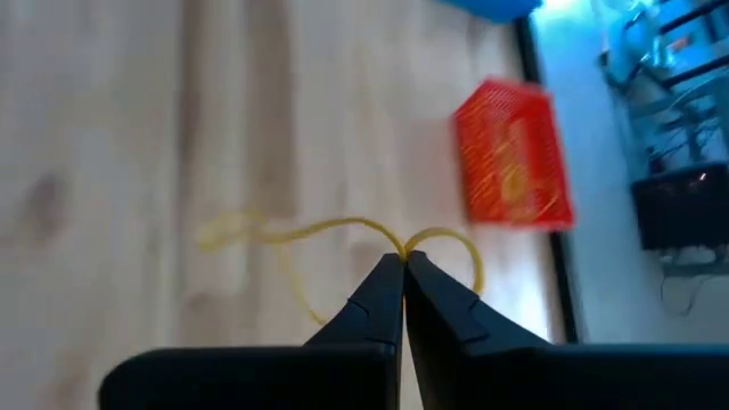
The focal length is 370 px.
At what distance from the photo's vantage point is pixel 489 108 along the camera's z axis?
35.3 centimetres

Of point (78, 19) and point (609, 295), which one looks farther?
point (609, 295)

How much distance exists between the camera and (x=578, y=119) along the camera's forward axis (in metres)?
2.300

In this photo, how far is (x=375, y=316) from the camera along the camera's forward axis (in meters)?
0.067

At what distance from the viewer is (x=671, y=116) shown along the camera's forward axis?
271.4 centimetres

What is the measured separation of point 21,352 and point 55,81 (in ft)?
0.506

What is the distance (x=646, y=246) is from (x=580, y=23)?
63.28 inches

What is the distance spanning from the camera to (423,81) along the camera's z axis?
391 millimetres

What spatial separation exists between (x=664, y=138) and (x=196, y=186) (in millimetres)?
3417

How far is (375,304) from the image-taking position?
7.1 centimetres

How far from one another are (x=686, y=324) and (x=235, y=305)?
10.902ft

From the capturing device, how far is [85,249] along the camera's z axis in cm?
21.3

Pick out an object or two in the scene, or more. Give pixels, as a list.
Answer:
- yellow rubber band (341, 246)

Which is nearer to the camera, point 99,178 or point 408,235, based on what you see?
point 99,178

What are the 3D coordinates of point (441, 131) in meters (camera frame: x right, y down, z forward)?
(0.073, -0.078, 0.391)

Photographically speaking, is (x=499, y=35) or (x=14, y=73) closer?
(x=14, y=73)

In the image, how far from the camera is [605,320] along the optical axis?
6.715 ft

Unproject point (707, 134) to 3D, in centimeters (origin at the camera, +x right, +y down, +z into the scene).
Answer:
(232.6, -48.9, 254.5)
